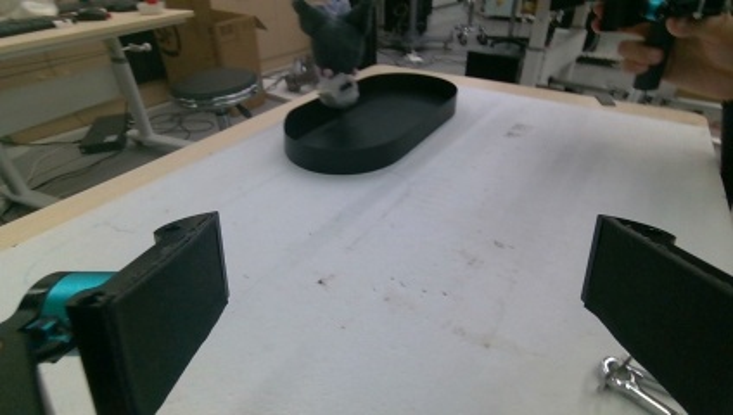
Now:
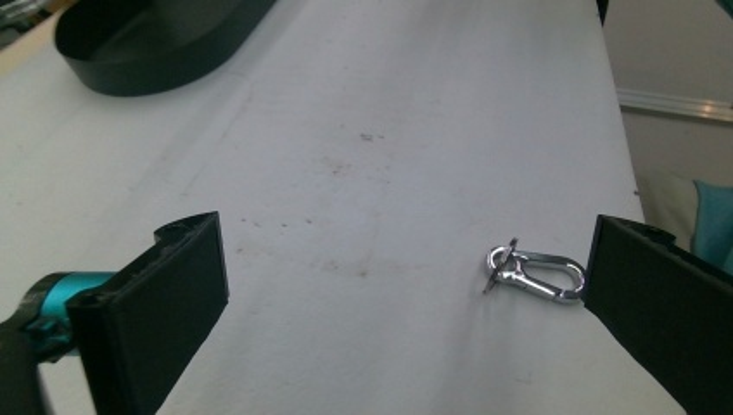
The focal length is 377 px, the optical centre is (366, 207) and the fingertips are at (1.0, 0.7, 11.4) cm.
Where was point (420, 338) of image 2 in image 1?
[533, 411]
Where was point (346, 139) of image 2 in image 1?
[481, 241]
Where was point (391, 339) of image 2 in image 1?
[506, 404]
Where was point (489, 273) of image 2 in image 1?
[602, 377]
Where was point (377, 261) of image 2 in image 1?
[499, 339]
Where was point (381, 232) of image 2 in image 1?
[505, 318]
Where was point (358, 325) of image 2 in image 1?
[479, 384]
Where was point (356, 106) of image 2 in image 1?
[492, 219]
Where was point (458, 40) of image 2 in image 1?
[584, 185]
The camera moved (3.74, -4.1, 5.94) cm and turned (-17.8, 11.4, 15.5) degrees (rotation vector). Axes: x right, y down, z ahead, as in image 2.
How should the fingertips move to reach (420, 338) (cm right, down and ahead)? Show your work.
Match in image 1: (533, 411)
Lens distortion: small
Without the rotation = (533, 411) rotated by (17.8, -11.4, -15.5) degrees = (465, 237)
Parallax in y = 237 − 338 = -101 px
Pixels from centre = 237 − 207 = 30 px
Depth = (focal length × move down − pixels from centre × move ahead) ÷ parallax = (377 × (-4.1) − 30 × 5.94) ÷ (-101) = (-1545.7 − 178.2) ÷ (-101) = -1723.9 ÷ (-101) = 17.1 cm
Right of the camera = (x − centre x) × depth ÷ focal length = (420 − 366) × 17.1 ÷ 377 = 2.4 cm
Down from the camera = (y − centre y) × depth ÷ focal length = (338 − 207) × 17.1 ÷ 377 = 5.9 cm
From the fingertips = (right, down, depth) − fingertips = (2.4, 5.9, 17.1) − (1.0, 0.7, 11.4) = (1.4, 5.2, 5.7) cm
Between the fingers? no
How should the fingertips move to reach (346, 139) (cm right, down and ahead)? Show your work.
Match in image 1: (481, 241)
Lens distortion: small
Without the rotation = (481, 241) rotated by (17.8, -11.4, -15.5) degrees = (394, 102)
Parallax in x = 394 − 346 = 48 px
Pixels from centre = 394 − 366 = 28 px
Depth = (focal length × move right − pixels from centre × move ahead) ÷ parallax = (377 × 3.74 − 28 × 5.94) ÷ 48 = (1409.98 − 166.32) ÷ 48 = 1243.66 ÷ 48 = 25.9 cm
Right of the camera = (x − centre x) × depth ÷ focal length = (346 − 366) × 25.9 ÷ 377 = -1.4 cm
Down from the camera = (y − centre y) × depth ÷ focal length = (139 − 207) × 25.9 ÷ 377 = -4.7 cm
From the fingertips = (right, down, depth) − fingertips = (-1.4, -4.7, 25.9) − (1.0, 0.7, 11.4) = (-2.4, -5.4, 14.5) cm
Between the fingers? no
